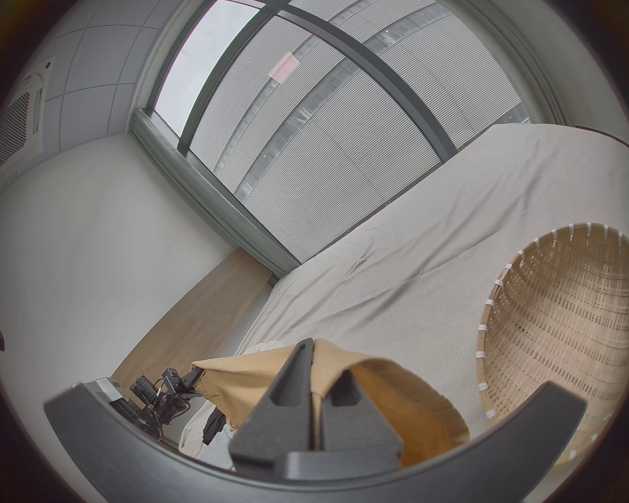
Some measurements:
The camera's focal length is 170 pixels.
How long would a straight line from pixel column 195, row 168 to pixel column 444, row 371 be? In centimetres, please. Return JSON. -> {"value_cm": 191.5}
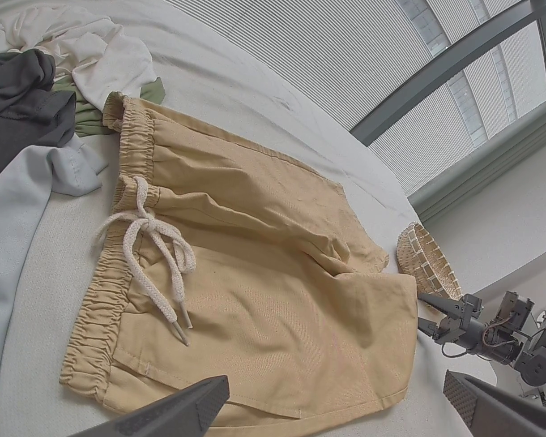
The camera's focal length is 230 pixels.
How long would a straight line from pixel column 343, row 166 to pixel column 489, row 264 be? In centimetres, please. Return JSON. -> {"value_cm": 162.7}
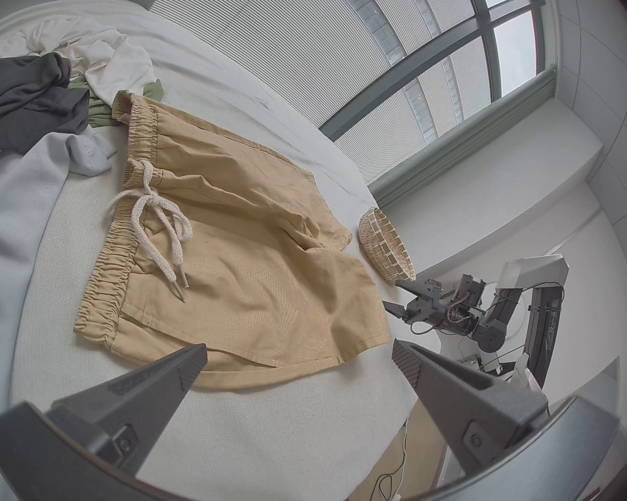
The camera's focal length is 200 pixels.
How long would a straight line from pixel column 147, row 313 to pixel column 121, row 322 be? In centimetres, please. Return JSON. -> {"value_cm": 2.2}
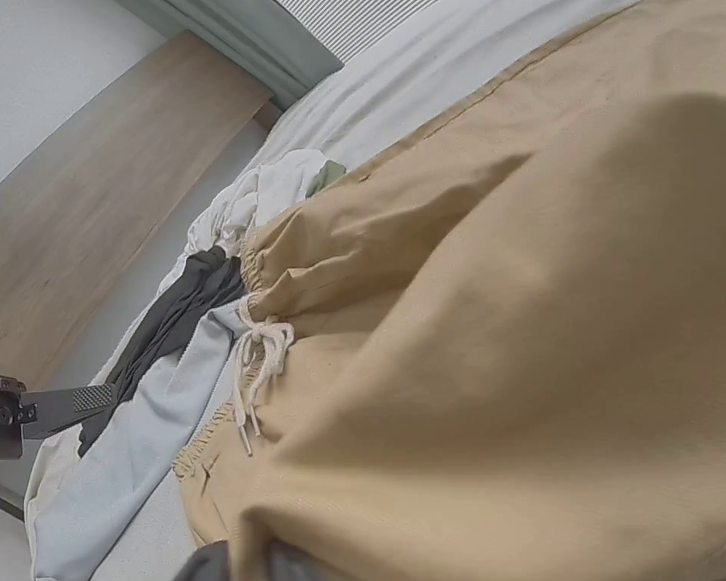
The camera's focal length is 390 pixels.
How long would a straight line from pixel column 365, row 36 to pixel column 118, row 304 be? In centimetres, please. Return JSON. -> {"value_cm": 108.4}
